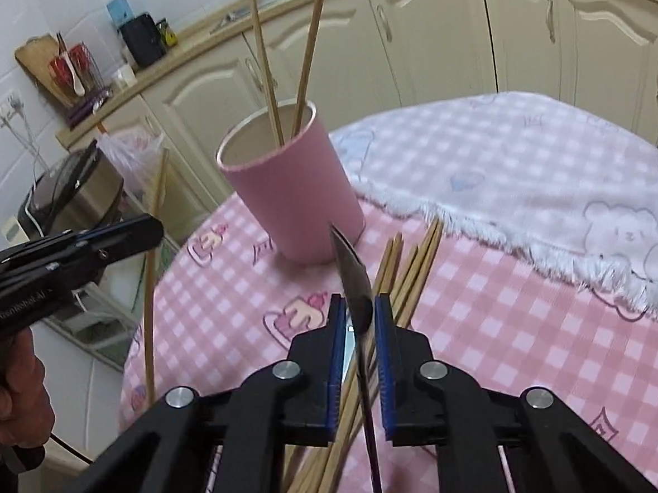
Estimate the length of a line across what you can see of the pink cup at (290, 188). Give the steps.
Physical size: about 13.3 cm
Edges: (255, 112), (324, 263)
Apparent size = sqrt((324 - 255)^2 + (263 - 112)^2) = 166 px
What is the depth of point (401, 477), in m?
0.153
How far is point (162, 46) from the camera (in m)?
1.132
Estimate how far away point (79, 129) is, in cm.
97.1
